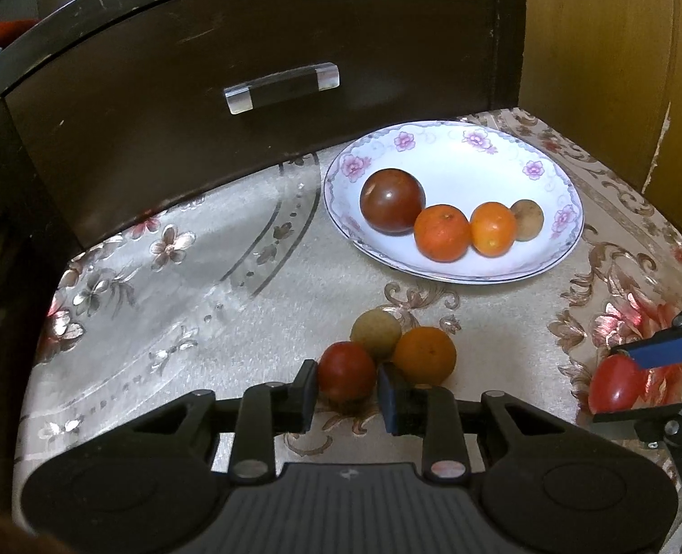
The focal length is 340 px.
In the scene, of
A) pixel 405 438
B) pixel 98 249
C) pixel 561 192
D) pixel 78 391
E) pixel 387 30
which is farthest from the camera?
pixel 98 249

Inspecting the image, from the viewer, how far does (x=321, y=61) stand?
0.231 metres

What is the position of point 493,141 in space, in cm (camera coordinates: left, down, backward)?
(-12.9, -11.7, -24.9)

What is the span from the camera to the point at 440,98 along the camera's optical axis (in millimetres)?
288

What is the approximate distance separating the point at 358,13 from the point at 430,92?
107 mm

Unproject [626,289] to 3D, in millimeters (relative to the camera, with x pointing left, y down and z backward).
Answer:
(-197, 6, -169)

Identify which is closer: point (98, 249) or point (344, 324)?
point (344, 324)

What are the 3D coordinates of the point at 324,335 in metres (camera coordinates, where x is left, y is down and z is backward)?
(0.009, 0.032, -0.184)

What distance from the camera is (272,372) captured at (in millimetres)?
172

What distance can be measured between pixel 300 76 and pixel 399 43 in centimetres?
9.8

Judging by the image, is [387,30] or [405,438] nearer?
[405,438]

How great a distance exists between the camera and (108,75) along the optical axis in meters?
0.169

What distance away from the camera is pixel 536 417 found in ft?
0.238

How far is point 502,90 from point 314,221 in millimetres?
265

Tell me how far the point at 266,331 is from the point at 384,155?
169 mm

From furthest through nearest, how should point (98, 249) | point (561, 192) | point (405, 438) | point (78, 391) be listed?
point (98, 249) → point (561, 192) → point (78, 391) → point (405, 438)

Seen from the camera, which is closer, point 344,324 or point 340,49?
point 344,324

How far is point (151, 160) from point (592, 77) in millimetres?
839

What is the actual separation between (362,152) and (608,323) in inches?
8.55

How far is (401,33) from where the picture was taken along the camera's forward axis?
23.1 cm

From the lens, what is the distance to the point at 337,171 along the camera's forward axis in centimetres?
23.3

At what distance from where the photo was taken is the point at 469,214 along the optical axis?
0.729 feet

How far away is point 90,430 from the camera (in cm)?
14.6
